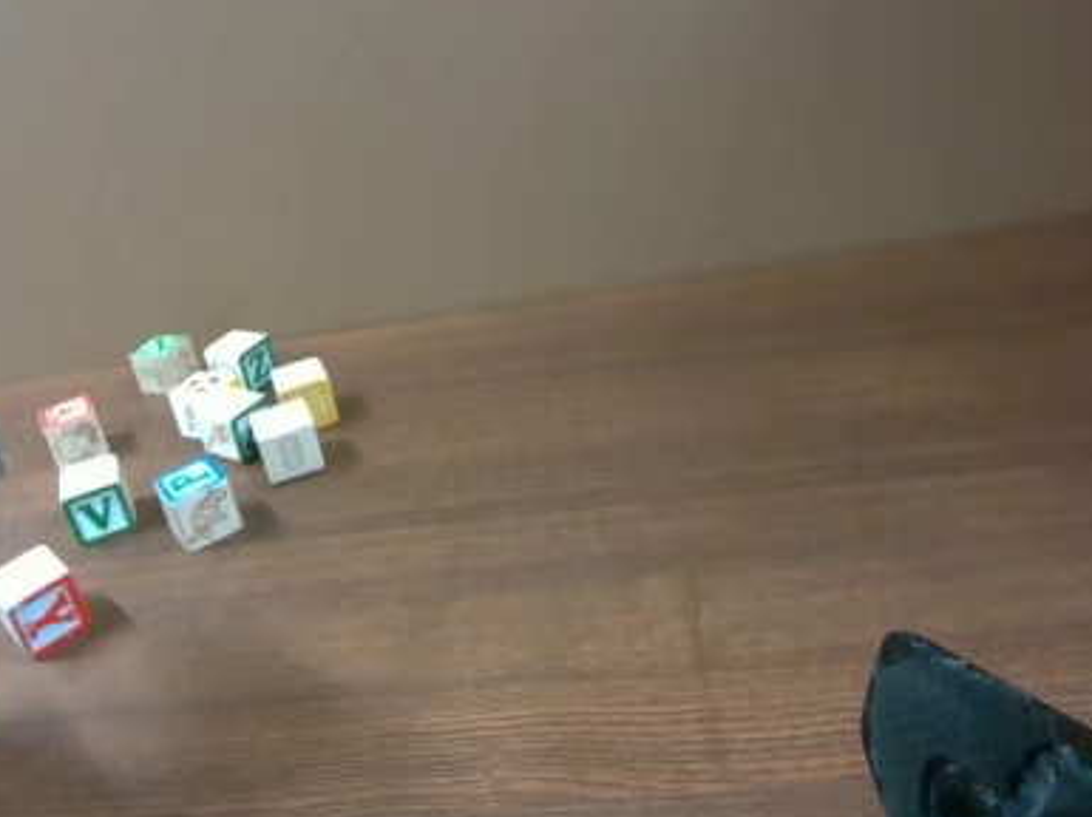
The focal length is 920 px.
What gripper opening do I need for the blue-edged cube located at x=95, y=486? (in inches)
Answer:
1.3 inches.
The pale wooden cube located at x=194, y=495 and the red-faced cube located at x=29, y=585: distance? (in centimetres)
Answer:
8.0 centimetres.
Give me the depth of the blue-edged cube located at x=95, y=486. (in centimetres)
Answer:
45.2 centimetres.
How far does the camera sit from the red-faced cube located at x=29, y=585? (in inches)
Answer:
15.1 inches.
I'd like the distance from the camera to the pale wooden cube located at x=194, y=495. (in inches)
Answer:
16.9 inches.
